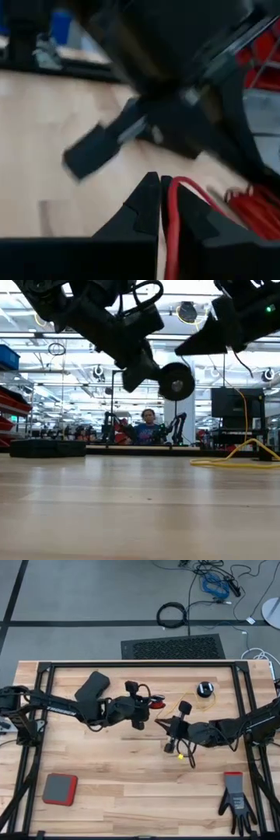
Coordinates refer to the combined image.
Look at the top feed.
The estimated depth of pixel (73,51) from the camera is 67.8 cm.
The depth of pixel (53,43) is 54.8 cm.
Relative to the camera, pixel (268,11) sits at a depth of 14.6 cm.
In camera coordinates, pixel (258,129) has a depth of 266.9 cm.
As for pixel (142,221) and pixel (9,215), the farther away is pixel (9,215).
